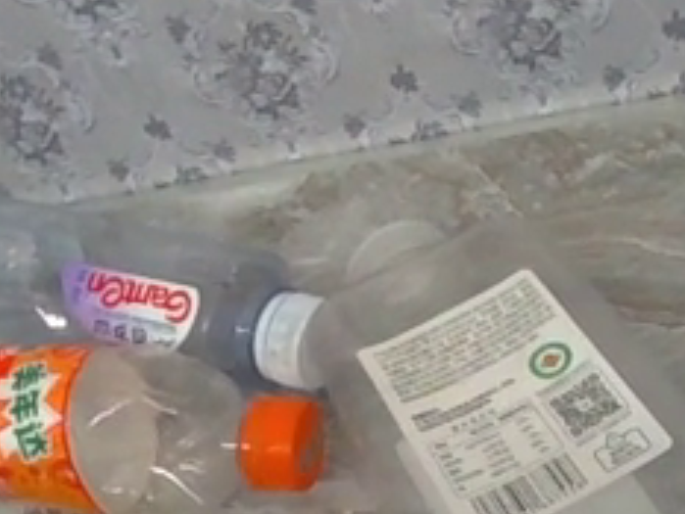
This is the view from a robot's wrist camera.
Input: The white printed label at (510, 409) or the orange cap at (280, 427): which is wider in real life?
Output: The white printed label
Input: To place the white printed label at the orange cap at (280, 427), which direction across the image would it travel, left or right?
Output: Left
